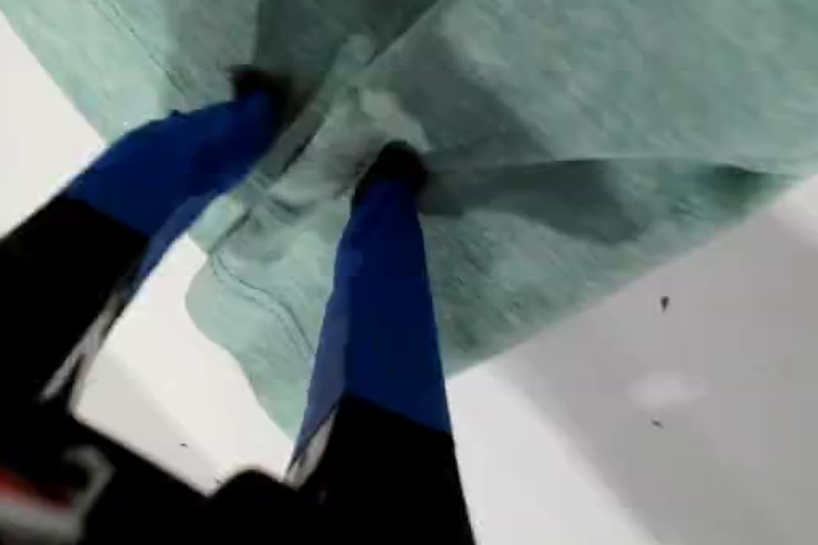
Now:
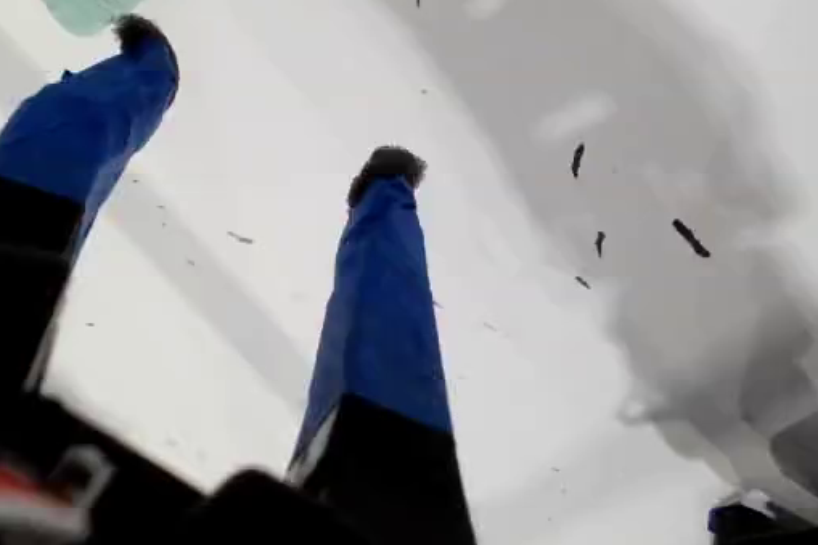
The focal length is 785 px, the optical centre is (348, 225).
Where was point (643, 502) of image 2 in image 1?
out of view
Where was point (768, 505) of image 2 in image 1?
out of view
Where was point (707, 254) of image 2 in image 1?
out of view
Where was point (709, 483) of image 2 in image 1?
out of view
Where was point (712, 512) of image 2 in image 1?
out of view
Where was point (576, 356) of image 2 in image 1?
out of view
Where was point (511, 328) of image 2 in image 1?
out of view
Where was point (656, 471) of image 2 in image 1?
out of view
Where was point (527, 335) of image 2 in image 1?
out of view
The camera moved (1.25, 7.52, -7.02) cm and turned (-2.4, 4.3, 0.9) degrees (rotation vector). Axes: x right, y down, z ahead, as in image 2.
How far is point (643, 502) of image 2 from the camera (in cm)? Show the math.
In image 1: out of view, so can't triangulate
Depth by eye ≈ 30.4 cm
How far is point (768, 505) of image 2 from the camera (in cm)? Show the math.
In image 1: out of view, so can't triangulate
Depth by eye ≈ 28.3 cm
